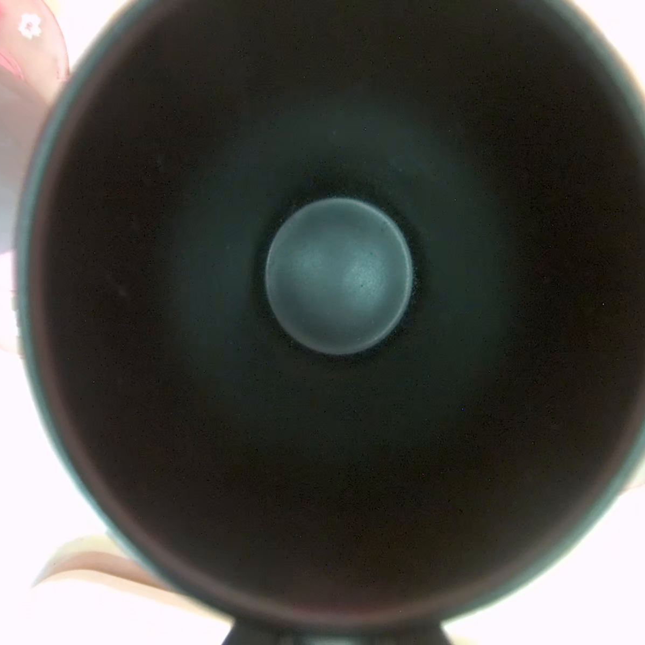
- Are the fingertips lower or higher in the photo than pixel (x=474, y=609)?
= higher
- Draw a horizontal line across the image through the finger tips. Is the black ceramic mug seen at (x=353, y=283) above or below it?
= above
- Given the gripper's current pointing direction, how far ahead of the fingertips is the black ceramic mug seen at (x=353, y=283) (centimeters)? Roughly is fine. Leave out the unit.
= 6
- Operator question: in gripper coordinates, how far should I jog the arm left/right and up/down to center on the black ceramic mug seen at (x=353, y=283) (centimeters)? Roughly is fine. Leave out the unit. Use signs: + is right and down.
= 1, -4
